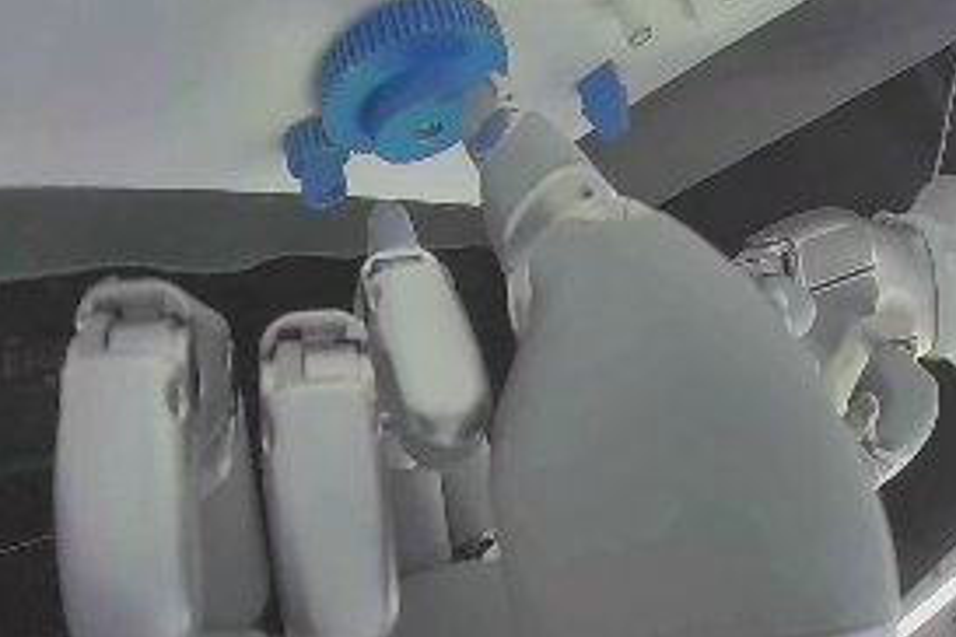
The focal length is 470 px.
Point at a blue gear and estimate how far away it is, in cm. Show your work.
Pixel: (397, 82)
Edges: (320, 114), (502, 42)
Apparent size = sqrt((502 - 320)^2 + (114 - 42)^2) = 196 px
Real size ≈ 5.7 cm
Depth = focal length * real size / apparent size = 470 * 5.7 / 196 = 13.7 cm
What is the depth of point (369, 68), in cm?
11.9
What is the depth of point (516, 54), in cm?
17.0
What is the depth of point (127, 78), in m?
0.089
